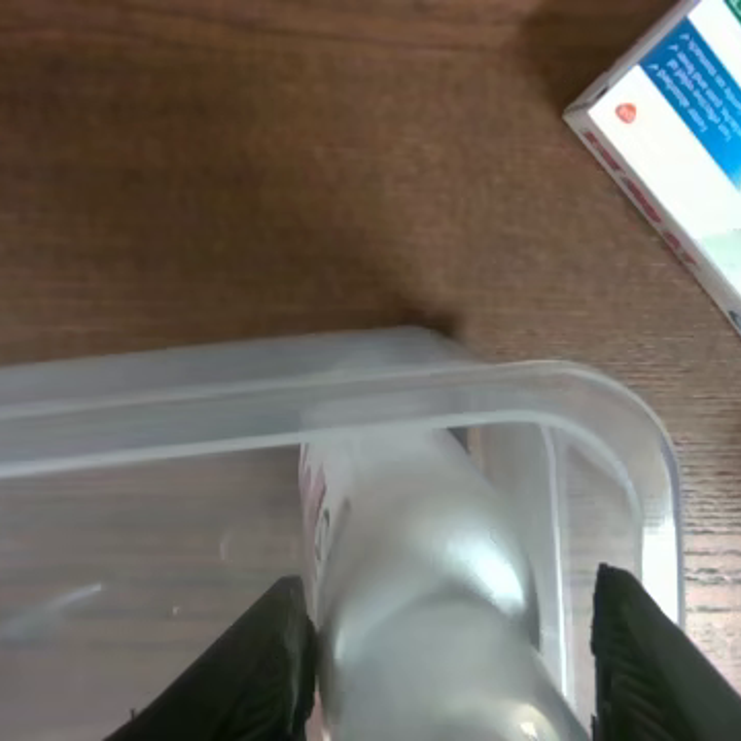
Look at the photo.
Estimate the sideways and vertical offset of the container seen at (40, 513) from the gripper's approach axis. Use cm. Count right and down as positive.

(-10.6, 4.1)

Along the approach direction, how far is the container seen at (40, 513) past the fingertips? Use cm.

7.7

